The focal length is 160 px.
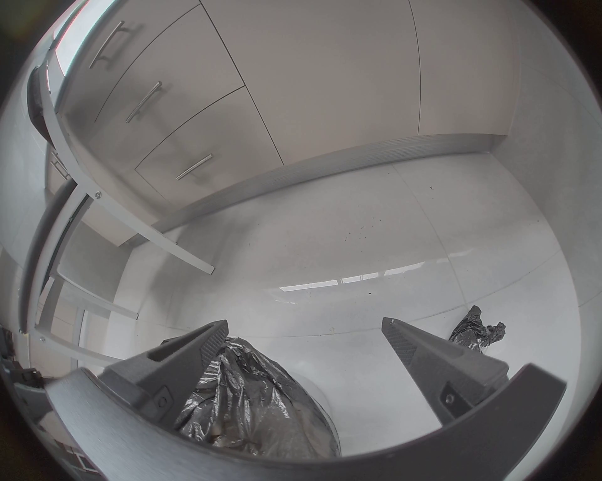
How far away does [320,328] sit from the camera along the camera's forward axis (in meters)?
0.287

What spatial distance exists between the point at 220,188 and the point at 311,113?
34.5cm

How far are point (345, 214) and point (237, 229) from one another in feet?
1.132

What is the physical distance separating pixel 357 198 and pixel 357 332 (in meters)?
0.332

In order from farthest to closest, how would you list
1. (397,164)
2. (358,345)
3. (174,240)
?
(174,240)
(397,164)
(358,345)

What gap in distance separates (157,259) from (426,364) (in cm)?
93.4

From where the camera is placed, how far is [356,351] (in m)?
0.245

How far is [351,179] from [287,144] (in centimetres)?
22.3

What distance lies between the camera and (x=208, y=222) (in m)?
0.605

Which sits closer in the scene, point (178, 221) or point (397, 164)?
point (397, 164)

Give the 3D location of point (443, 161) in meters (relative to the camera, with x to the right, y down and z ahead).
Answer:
(0.476, -0.265, 0.401)

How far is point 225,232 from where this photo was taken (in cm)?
53.2

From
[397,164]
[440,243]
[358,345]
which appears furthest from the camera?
[397,164]

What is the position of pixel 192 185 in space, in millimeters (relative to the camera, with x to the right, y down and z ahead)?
(-349, -178, 449)

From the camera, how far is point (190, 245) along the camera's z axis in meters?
0.568

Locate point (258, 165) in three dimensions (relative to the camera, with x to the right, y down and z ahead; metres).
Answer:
(-0.118, -0.209, 0.418)

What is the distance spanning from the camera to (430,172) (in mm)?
395

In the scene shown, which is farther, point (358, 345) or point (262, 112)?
point (262, 112)

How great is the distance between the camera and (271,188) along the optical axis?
556 millimetres

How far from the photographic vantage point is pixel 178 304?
1.406ft

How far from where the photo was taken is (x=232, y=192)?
556 mm

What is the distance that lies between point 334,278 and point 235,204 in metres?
0.479

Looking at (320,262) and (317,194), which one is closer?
(320,262)
